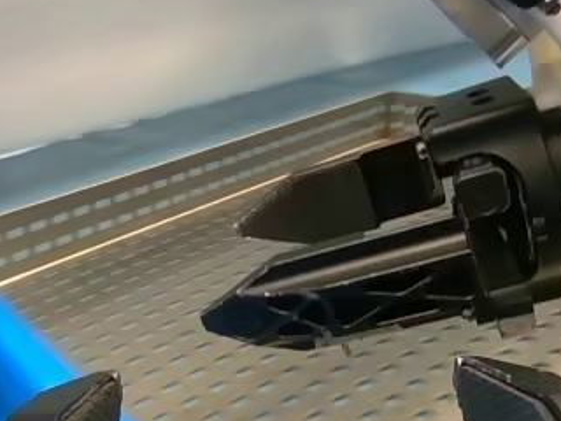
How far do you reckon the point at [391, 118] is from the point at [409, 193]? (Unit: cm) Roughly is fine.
45 centimeters
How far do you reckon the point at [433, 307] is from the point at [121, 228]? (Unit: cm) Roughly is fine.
34 centimeters
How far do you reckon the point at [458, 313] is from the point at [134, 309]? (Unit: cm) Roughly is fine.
23 centimeters
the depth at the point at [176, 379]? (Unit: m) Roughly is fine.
0.30 meters
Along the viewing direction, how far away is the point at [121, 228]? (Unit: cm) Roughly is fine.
49 centimeters
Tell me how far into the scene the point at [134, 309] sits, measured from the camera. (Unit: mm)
379 millimeters
